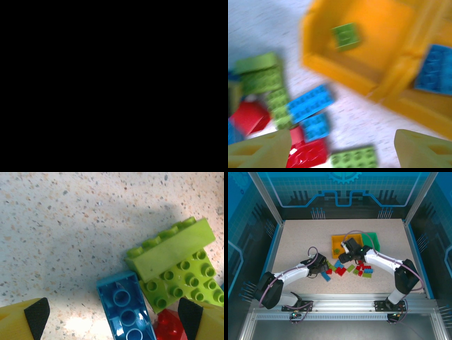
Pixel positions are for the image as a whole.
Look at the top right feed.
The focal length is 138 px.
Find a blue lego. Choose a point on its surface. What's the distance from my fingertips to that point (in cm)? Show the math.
Where the fingertips would meet: pixel (342, 136), depth ~ 9.3 cm
Blue lego: pixel (434, 70), depth ~ 18.0 cm
Forward = object depth - fingertip depth = 18.0 - 9.3 = 8.7 cm
Right of the fingertips ~ 12.3 cm
Down from the fingertips ~ -5.5 cm
Total distance = sqrt(forward**2 + right**2 + down**2) = sqrt(8.7**2 + 12.3**2 + (-5.5)**2) = 16.0 cm
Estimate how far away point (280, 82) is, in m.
0.210
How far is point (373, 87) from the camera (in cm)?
16.8
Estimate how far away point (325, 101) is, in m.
0.195
